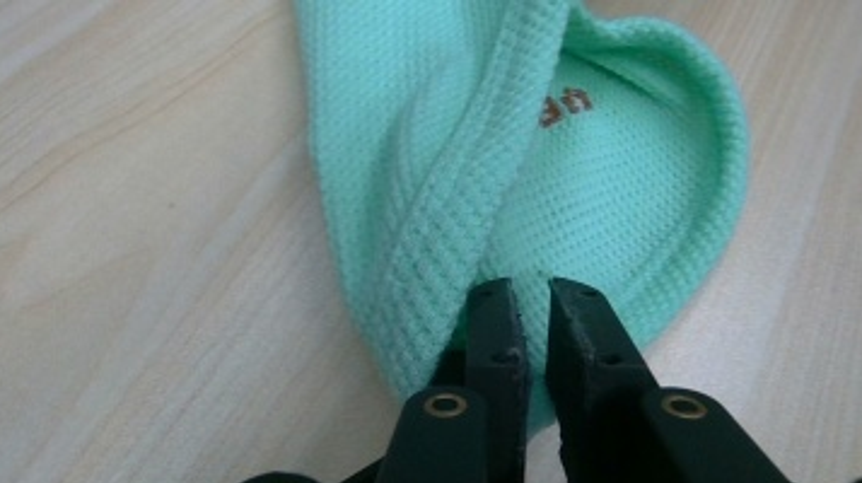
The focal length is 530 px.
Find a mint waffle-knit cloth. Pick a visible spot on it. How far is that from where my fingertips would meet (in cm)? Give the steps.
Where the fingertips would meet: at (530, 324), depth ≈ 11.4 cm
Mint waffle-knit cloth: at (529, 134), depth ≈ 9.8 cm
Ahead = object depth − fingertip depth = 9.8 − 11.4 = -1.6 cm
Right of the fingertips ≈ -0.1 cm
Down from the fingertips ≈ -3.7 cm
Total distance = √(ahead² + right² + down²) = √((-1.6)² + (-0.1)² + (-3.7)²) = 4.0 cm
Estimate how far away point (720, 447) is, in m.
0.062
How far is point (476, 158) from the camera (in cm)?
9.5
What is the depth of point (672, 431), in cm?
6.5
